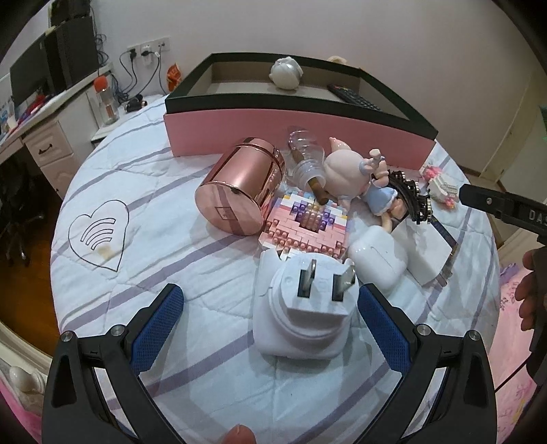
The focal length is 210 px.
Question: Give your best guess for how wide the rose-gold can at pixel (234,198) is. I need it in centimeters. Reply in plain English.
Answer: The span of the rose-gold can at pixel (234,198) from edge to edge is 4.1 cm.

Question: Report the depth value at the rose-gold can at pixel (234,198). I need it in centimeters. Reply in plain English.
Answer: Along the camera's viewing axis, the rose-gold can at pixel (234,198) is 11.3 cm out.

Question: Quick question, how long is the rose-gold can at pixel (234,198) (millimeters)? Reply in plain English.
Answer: Judging from the image, the rose-gold can at pixel (234,198) is about 65 mm long.

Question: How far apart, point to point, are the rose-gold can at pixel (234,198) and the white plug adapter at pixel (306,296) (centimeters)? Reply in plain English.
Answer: The rose-gold can at pixel (234,198) and the white plug adapter at pixel (306,296) sit about 6.7 cm from each other.

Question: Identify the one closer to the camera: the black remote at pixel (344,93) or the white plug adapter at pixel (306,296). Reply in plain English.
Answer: In the comparison between the black remote at pixel (344,93) and the white plug adapter at pixel (306,296), the closer to the camera is the white plug adapter.

